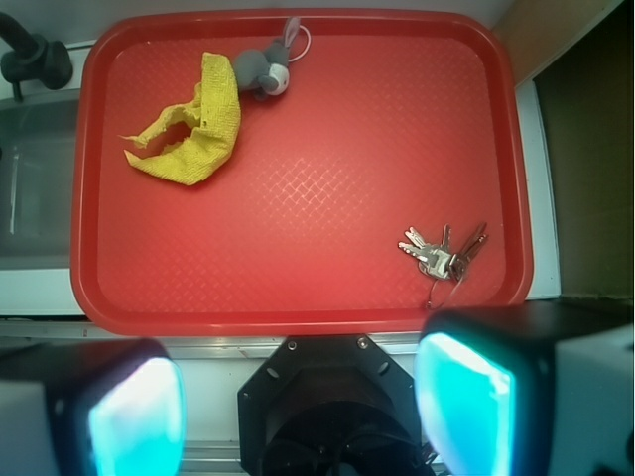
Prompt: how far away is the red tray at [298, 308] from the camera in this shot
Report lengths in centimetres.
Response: Around 29.0 centimeters.

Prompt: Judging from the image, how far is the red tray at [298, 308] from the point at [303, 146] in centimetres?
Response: About 14.9 centimeters, straight-line.

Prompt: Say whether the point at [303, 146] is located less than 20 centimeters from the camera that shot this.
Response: No.

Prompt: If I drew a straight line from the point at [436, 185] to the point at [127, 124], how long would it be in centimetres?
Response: roughly 29.8 centimeters

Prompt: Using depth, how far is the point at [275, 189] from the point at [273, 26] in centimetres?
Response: ~16.2 centimeters

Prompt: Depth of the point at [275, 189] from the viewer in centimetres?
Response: About 30.0 centimeters.

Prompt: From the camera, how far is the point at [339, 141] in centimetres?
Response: Approximately 30.5 centimeters.

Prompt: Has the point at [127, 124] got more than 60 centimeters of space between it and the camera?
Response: No.

